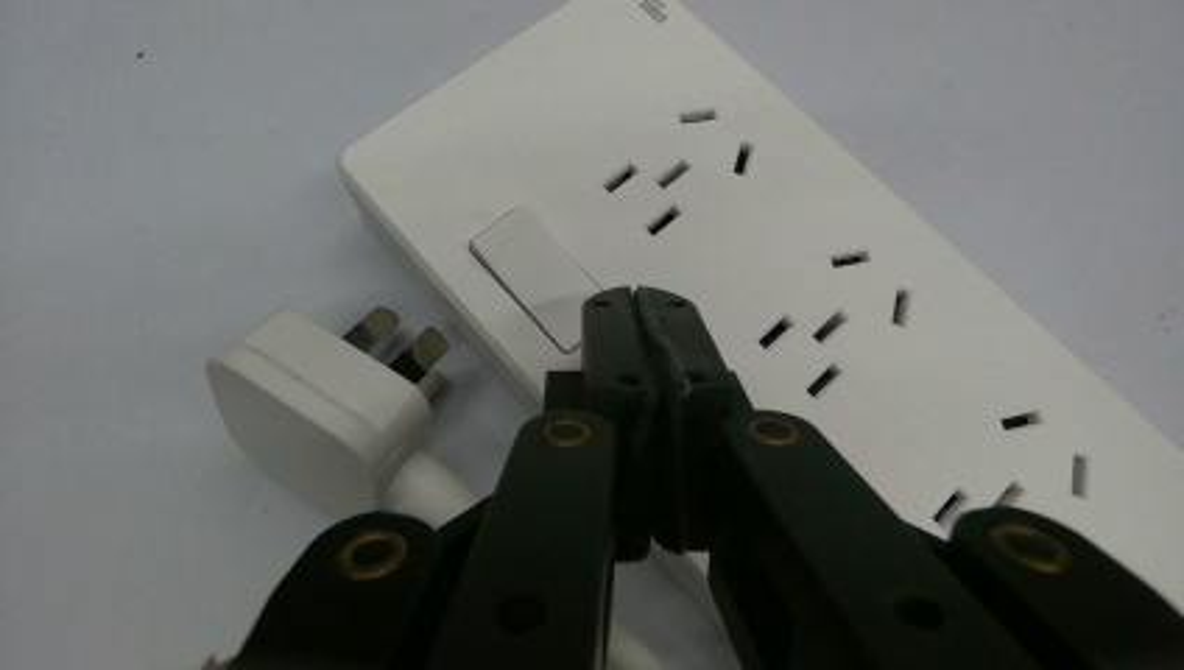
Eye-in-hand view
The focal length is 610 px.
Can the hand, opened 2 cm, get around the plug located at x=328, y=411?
No.
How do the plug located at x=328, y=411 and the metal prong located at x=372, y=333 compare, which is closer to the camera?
The plug sits closer.
